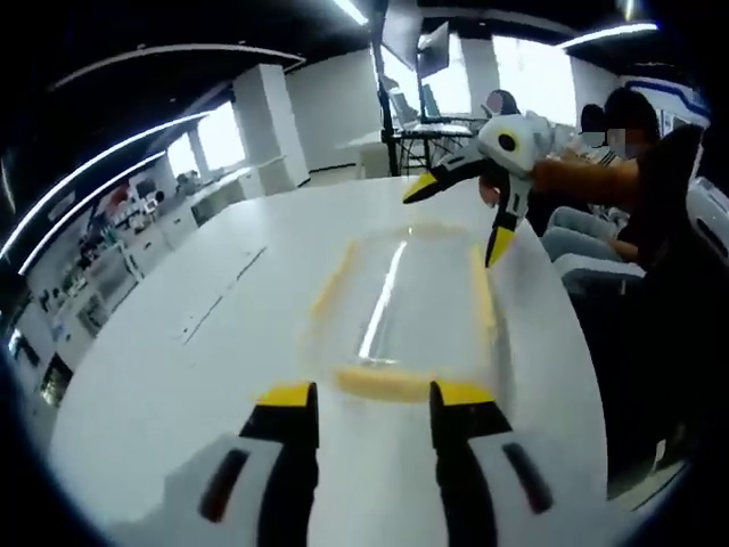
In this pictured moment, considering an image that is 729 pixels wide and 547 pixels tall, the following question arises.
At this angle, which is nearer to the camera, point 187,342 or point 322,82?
point 187,342

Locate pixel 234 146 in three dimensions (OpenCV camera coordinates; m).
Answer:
(-2.826, -2.642, 3.949)

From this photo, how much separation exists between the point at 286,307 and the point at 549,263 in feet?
1.360

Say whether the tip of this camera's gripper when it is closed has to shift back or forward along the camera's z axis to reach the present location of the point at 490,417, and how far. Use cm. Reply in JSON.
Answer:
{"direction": "back", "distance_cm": 5.6}

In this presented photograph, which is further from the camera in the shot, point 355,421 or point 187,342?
point 187,342

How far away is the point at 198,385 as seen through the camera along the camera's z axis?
0.765 feet

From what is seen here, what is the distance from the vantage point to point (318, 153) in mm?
4288

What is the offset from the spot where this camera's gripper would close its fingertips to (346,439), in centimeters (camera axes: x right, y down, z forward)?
(-1.7, 9.4, 4.8)

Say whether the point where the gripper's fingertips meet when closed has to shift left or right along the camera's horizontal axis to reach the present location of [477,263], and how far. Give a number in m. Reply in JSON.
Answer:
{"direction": "right", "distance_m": 0.107}

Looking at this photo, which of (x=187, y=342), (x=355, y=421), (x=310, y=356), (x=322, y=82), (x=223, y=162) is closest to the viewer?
(x=355, y=421)

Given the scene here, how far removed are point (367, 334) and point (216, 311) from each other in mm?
277

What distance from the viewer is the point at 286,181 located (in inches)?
135.78

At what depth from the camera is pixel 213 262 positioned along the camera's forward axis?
51.9cm

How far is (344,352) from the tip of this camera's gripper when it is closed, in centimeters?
13.4

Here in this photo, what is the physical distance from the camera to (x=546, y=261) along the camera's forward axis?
0.313 metres

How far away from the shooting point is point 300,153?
12.204ft

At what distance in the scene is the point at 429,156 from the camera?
1561mm

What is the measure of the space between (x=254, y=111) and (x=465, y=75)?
3906mm

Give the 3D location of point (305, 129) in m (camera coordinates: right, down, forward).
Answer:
(-1.245, -2.821, 4.021)

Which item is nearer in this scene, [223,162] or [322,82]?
[322,82]

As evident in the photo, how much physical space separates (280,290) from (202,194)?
110.90 inches

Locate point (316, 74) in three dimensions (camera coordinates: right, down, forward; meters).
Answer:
(-1.010, -3.774, 3.346)

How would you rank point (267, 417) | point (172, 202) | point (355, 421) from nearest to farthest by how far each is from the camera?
point (267, 417) → point (355, 421) → point (172, 202)

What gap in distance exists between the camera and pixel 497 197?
0.286 m

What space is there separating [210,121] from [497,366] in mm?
6083

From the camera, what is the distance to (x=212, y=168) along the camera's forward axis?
4.305m

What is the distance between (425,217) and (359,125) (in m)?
4.294
